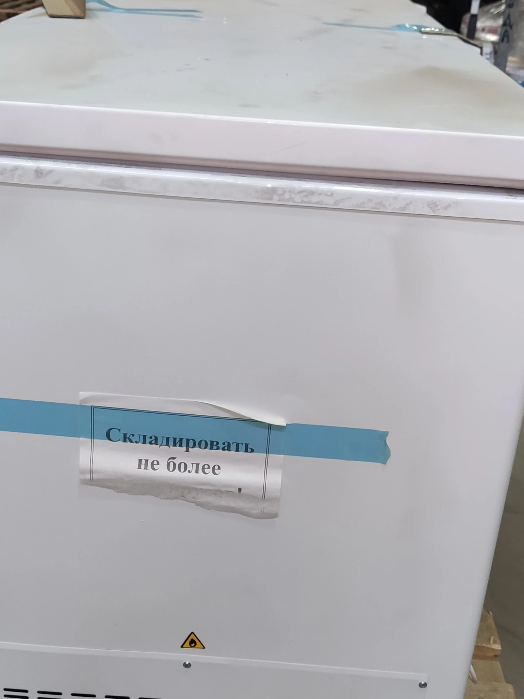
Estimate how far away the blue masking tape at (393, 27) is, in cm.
151.6
